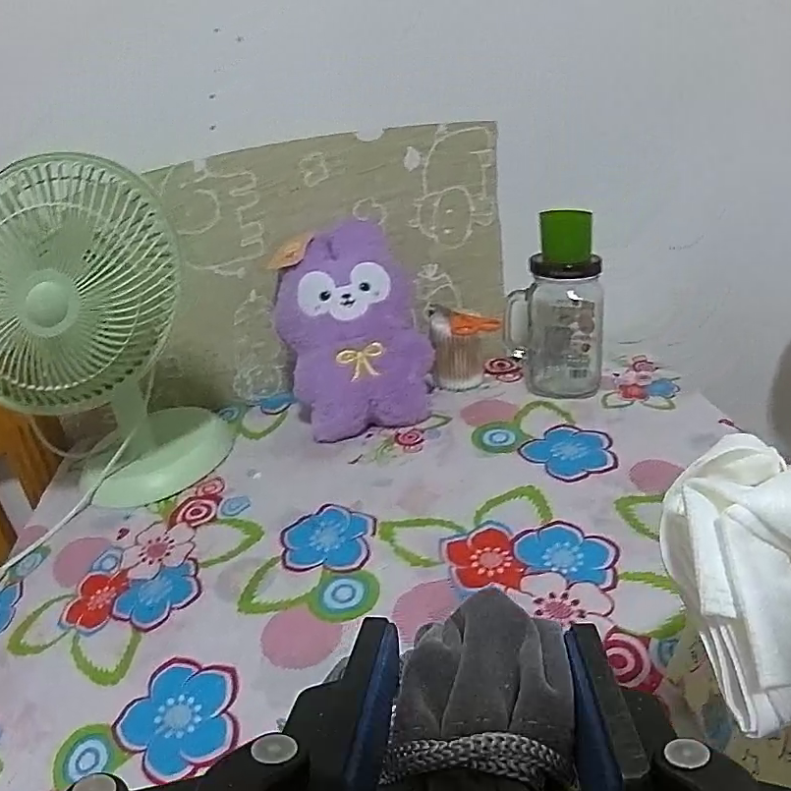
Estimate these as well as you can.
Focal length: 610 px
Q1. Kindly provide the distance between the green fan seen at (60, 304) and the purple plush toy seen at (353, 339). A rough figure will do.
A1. 27 cm

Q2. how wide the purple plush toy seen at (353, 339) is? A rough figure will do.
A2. 13 cm

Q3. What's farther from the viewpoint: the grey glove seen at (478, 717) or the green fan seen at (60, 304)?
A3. the green fan

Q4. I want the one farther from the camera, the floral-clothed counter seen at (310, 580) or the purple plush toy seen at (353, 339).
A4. the purple plush toy

